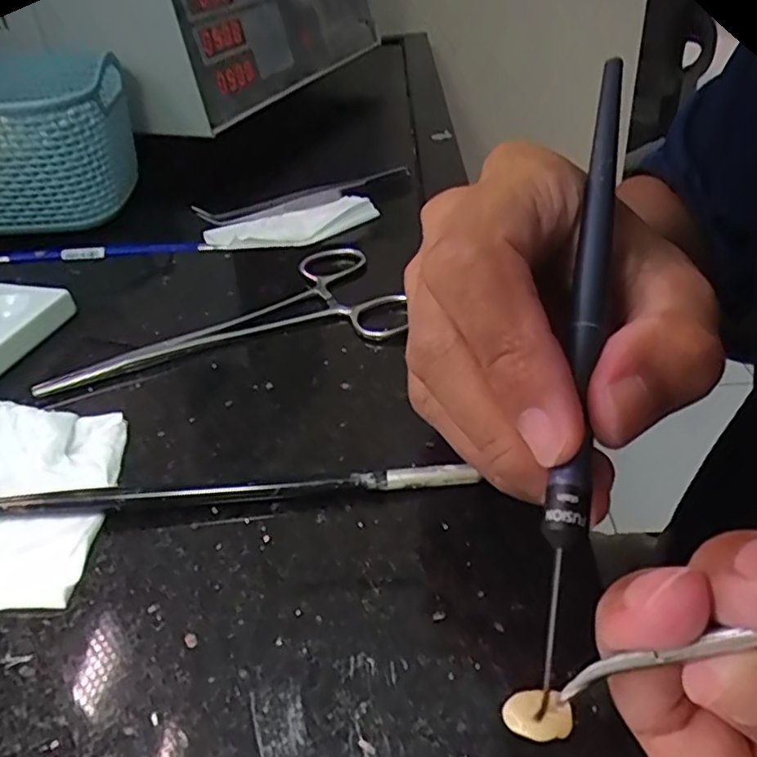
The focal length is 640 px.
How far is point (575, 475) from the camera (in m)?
0.138
